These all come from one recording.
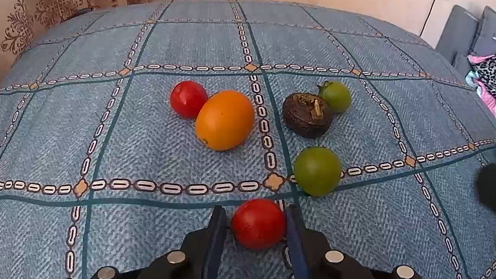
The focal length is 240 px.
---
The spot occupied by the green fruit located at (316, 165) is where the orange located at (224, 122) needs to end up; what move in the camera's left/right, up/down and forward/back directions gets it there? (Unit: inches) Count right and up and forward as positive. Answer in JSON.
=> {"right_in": 2.1, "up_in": -1.0, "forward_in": -0.3}
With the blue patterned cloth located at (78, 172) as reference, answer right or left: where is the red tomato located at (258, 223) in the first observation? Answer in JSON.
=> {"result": "right"}
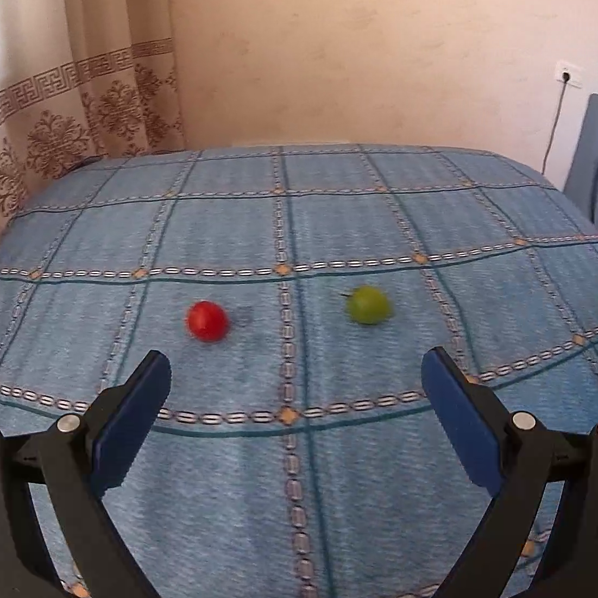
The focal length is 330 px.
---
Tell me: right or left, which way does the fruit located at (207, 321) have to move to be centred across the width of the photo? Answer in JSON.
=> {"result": "right"}
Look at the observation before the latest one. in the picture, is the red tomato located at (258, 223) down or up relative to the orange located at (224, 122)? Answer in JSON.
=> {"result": "down"}
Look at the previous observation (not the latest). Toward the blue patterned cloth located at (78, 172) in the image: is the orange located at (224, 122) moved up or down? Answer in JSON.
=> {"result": "down"}
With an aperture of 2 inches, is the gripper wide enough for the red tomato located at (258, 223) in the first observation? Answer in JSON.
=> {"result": true}
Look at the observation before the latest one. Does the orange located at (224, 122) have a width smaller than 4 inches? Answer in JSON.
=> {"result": true}
